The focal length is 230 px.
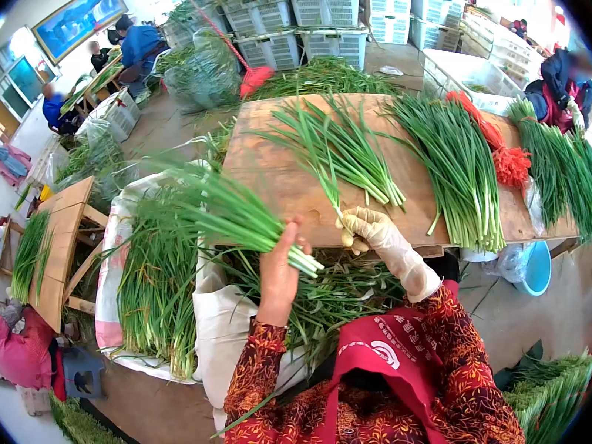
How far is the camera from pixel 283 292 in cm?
30.7

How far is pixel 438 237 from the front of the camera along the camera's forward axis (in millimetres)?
376

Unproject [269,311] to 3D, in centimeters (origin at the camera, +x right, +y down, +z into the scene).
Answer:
(-3.5, 12.4, 29.5)

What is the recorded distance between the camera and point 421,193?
0.419m

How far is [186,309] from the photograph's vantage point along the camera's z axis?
522 mm

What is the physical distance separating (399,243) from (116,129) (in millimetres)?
2094

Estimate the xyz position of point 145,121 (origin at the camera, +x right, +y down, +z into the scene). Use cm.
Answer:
(-146.6, -99.4, 170.5)

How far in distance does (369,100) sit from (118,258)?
101.8 centimetres

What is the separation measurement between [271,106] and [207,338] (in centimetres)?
61.7

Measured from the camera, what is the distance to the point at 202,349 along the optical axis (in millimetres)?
392

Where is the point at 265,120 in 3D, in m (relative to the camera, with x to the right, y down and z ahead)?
(-0.081, -0.277, 0.574)

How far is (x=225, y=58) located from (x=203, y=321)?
1.526m

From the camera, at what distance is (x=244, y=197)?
331 mm

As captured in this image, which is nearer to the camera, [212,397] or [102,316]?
[212,397]

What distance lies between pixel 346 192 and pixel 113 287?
83.8 centimetres

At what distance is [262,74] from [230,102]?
31.9cm

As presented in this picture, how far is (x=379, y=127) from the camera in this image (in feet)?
1.663

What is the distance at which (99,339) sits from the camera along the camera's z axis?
0.466 meters

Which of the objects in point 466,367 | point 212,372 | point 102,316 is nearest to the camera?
point 466,367

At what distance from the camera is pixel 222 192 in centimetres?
32.0

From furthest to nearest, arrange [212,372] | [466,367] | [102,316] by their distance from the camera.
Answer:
[102,316] > [212,372] > [466,367]

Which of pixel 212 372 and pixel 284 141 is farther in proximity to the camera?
pixel 284 141
